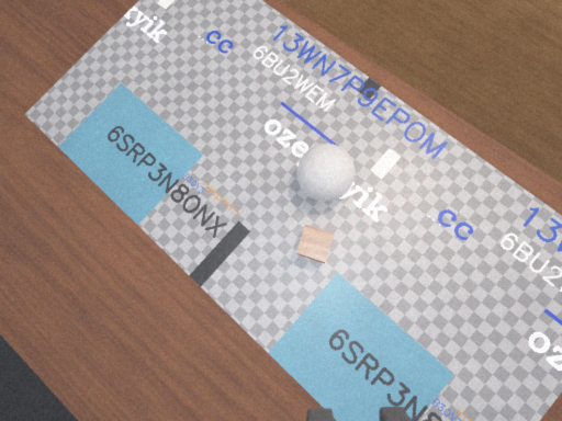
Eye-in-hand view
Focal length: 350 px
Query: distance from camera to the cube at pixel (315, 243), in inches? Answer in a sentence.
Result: In this image, the depth of the cube at pixel (315, 243) is roughly 13.4 inches.
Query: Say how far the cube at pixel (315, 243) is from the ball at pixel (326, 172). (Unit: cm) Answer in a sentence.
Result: The Euclidean distance from the cube at pixel (315, 243) to the ball at pixel (326, 172) measures 7.0 centimetres.
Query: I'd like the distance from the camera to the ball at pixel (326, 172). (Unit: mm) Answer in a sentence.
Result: Seen from the camera, the ball at pixel (326, 172) lies at a depth of 324 millimetres.
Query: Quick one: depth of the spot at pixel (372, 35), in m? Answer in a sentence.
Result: The spot at pixel (372, 35) has a depth from the camera of 0.846 metres.
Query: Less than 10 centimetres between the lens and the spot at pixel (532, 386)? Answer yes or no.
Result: No
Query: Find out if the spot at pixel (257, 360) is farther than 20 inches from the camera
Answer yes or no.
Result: No
